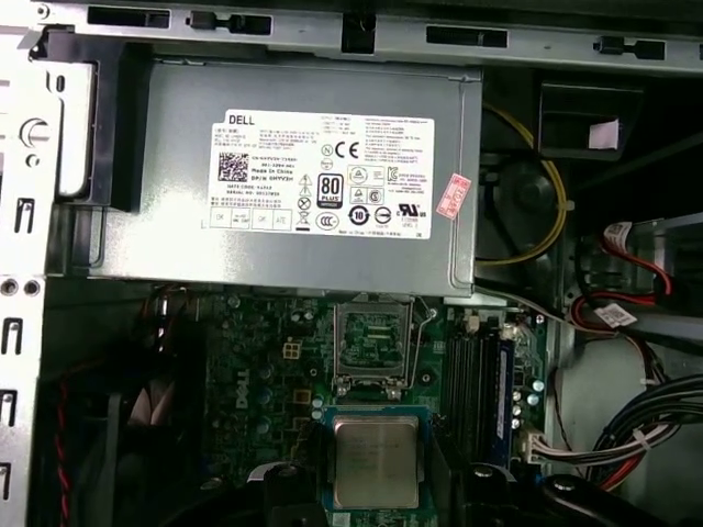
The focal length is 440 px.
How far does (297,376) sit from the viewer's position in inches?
11.43

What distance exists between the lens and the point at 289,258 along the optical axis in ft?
0.496

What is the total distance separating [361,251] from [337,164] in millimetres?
32

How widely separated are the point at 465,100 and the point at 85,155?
0.129 m

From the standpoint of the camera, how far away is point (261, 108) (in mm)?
152

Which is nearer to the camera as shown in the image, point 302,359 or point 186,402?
point 186,402

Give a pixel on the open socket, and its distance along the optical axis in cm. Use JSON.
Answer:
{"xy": [372, 344], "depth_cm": 29.2}

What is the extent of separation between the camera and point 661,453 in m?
0.310

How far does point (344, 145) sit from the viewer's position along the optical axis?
0.498 ft

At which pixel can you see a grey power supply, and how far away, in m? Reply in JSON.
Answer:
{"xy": [309, 165], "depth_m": 0.152}

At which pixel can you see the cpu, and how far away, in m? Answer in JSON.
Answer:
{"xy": [376, 459], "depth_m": 0.149}

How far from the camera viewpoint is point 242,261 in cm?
15.1

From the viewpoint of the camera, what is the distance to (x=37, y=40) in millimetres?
141

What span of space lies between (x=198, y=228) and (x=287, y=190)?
0.110ft

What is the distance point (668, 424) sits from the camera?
0.754 ft

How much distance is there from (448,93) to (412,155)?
0.026 metres

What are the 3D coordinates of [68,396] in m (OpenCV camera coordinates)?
(-0.099, 0.045, 0.150)

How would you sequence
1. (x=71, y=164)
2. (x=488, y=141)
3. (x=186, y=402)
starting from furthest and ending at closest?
(x=488, y=141) > (x=186, y=402) > (x=71, y=164)

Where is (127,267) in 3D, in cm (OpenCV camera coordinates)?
(-7.8, -0.1, 15.0)
